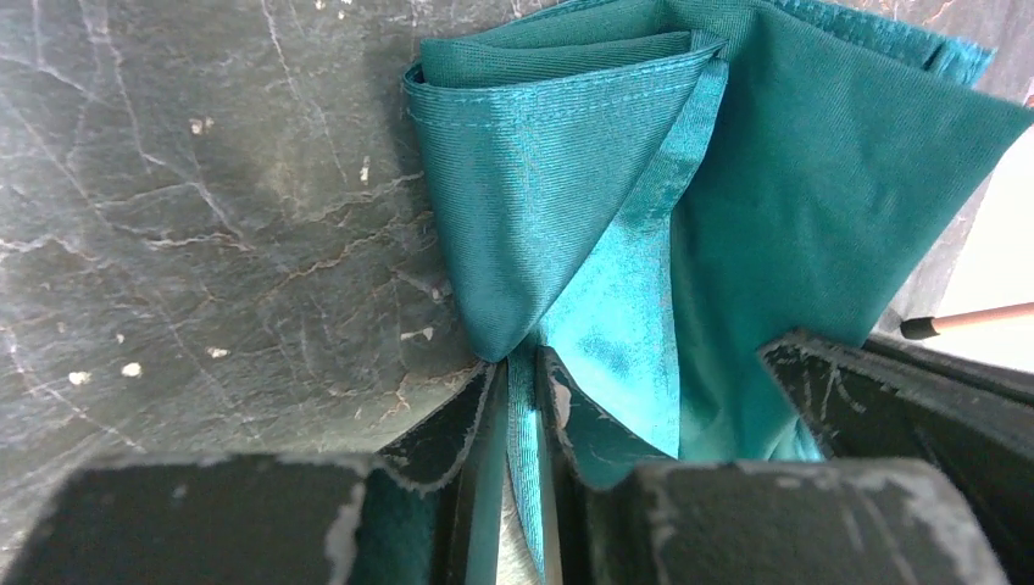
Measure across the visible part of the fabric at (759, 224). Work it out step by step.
Real span ≈ 12.1 cm
Edges: (461, 312), (1002, 153)
Apparent span = √((1002 − 461)² + (312 − 153)²) = 564 px
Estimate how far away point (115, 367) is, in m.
0.091
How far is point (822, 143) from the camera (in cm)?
12.5
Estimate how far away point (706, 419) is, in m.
0.186
